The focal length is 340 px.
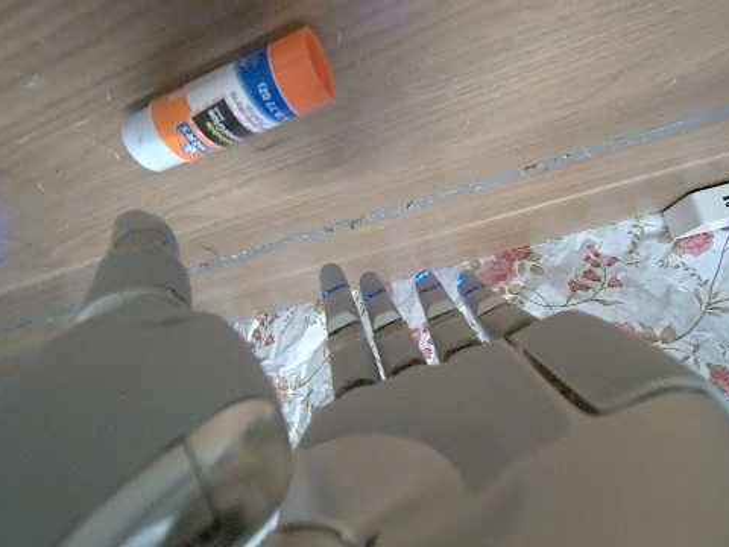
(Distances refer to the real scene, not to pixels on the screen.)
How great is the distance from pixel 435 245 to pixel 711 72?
0.291 metres

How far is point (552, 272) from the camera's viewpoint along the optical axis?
49.4cm

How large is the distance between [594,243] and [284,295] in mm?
491

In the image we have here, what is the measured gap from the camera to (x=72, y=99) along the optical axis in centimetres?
16.8

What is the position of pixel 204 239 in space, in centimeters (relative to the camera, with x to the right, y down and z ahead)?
(-14.0, -2.8, 32.1)

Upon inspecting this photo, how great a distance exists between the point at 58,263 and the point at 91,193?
0.128 meters

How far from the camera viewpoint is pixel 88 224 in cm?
26.8

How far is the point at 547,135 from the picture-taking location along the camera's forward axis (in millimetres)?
245

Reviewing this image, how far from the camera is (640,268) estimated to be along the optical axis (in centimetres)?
46.2

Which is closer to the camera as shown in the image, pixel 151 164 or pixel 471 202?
pixel 151 164

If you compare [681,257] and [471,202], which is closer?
[471,202]

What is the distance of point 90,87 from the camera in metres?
0.163

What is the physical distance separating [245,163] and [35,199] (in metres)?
0.127

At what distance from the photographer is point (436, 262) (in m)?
0.520

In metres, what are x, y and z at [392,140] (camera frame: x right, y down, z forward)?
(0.020, -0.080, 0.225)

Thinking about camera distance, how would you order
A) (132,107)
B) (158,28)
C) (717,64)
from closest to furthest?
(158,28) → (132,107) → (717,64)

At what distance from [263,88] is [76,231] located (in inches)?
8.51

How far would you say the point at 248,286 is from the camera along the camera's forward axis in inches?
18.72

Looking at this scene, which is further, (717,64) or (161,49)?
(717,64)

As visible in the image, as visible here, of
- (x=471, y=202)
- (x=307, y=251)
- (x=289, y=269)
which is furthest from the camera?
(x=289, y=269)

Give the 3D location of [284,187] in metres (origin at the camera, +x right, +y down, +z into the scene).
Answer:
(-0.057, -0.058, 0.260)

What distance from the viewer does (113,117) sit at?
181 millimetres

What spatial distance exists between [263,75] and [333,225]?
0.193 metres
